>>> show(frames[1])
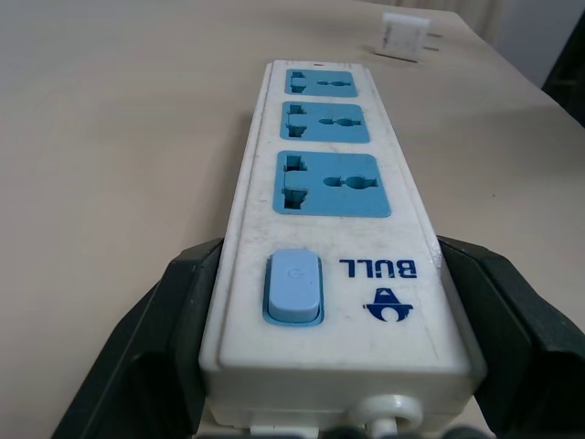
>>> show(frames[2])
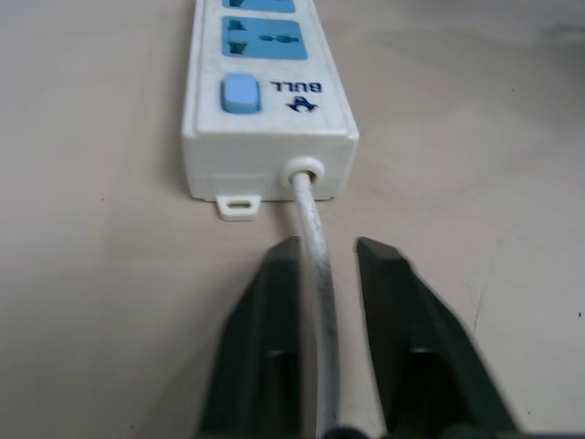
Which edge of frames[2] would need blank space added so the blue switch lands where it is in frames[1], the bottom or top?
top
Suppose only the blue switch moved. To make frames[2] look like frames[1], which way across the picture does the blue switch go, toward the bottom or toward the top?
toward the bottom
